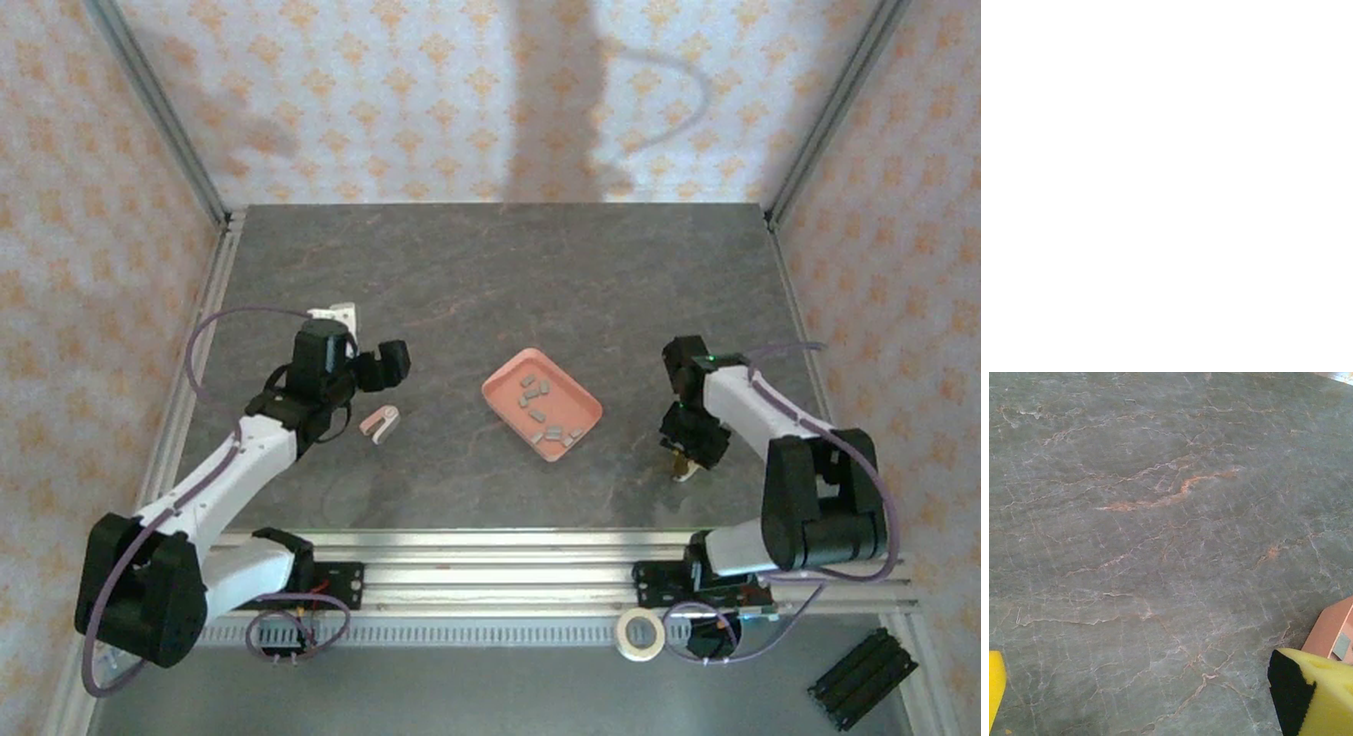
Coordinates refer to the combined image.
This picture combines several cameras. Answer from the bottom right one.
(1) Exercise: find the lateral displacement from the fingertips to the tray @ (1336, 623). Give it in cm. Count right as positive.
Solution: 17.1
(2) How much further along its pointing direction must the tool tip go to reach the level of the tray @ (1336, 623) (cm)?
Solution: 13.4
